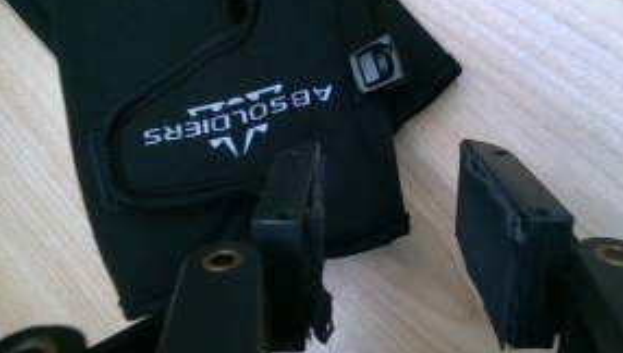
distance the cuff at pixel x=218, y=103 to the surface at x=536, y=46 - 9.8 cm
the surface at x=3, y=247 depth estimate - 17.6 cm
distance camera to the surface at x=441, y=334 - 13.6 cm
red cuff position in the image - no red cuff in this image
